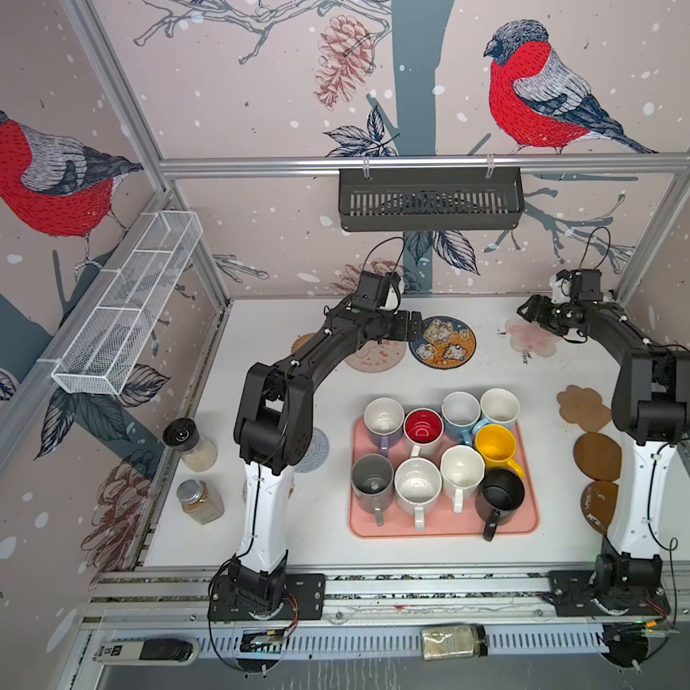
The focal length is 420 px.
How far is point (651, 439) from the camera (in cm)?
62.7
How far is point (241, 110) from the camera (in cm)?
88.7
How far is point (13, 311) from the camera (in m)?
0.62
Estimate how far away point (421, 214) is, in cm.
107.0
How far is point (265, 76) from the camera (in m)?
0.84
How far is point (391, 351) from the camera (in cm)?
110.7
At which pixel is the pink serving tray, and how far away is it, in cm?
(480, 486), 78.0 cm
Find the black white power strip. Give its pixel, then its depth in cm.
(149, 651), 65.9 cm
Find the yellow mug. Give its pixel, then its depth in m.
(495, 444), 0.903 m
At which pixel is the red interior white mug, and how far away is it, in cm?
(423, 429), 93.8 cm
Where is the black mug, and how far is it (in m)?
(501, 491), 0.857 m
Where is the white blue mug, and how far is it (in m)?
(499, 406), 0.926 m
